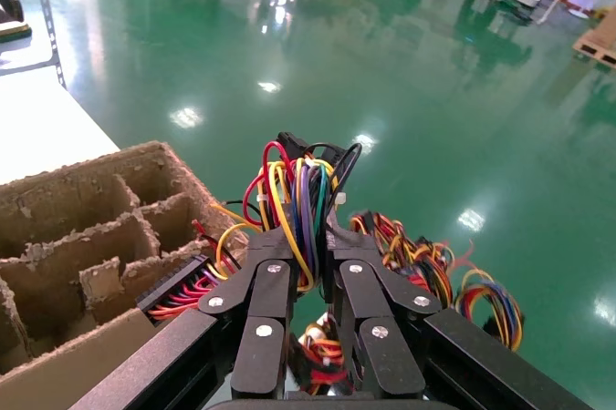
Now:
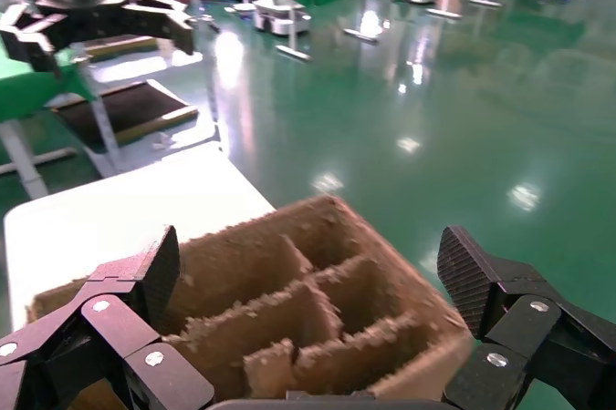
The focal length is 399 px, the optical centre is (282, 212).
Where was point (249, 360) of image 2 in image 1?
[83, 273]
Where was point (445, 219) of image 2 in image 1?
hidden
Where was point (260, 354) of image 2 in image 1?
[92, 269]
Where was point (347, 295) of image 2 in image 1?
[170, 224]
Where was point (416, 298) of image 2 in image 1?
[218, 225]
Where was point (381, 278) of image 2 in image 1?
[196, 210]
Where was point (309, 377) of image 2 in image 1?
[133, 283]
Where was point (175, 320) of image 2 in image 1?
[13, 247]
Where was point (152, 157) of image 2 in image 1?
out of view
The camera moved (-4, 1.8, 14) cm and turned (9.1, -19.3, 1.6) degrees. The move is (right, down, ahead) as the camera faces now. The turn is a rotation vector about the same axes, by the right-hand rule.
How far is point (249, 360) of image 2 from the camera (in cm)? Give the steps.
In image 1: (83, 273)
Lens distortion: small
Without the rotation = (83, 273) rotated by (-9.1, 19.3, -1.6) degrees = (230, 334)
Parallax in y = 334 - 360 = -26 px
Pixels from centre = 334 - 212 = 122 px
Depth = (focal length * move down - pixels from centre * move ahead) / parallax = (399 * 1.8 - 122 * 14) / (-26) = (718.2 - 1708) / (-26) = -989.8 / (-26) = 38.1 cm
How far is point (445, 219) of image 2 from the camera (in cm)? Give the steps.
In image 1: hidden, so can't triangulate
Depth ≈ 192.8 cm
